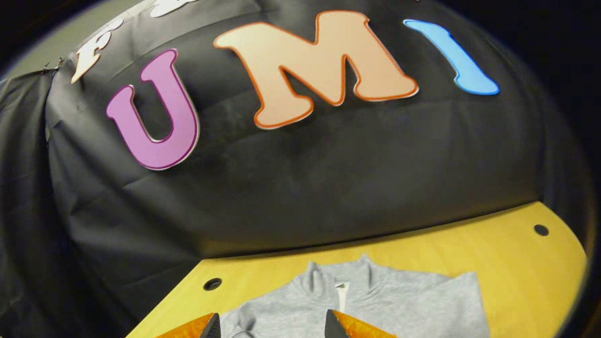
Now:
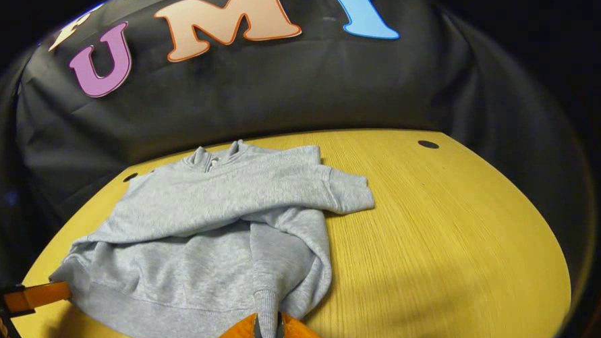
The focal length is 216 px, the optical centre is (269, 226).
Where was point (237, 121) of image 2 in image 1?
[350, 221]
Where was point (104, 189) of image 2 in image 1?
[179, 290]
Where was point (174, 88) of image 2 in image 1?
[265, 168]
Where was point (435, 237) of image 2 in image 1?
out of view
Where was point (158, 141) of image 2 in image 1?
[246, 239]
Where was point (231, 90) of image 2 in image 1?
[349, 178]
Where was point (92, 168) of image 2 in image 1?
[158, 258]
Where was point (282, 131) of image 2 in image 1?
[408, 231]
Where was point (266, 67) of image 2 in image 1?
[389, 145]
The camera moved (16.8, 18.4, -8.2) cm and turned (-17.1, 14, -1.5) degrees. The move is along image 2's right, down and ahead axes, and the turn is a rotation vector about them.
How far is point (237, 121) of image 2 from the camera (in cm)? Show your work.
In image 1: (350, 221)
Lens distortion: too large to triangulate
Depth ≈ 53.6 cm
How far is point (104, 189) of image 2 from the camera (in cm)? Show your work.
In image 1: (179, 290)
Lens distortion: too large to triangulate
Depth ≈ 56.6 cm
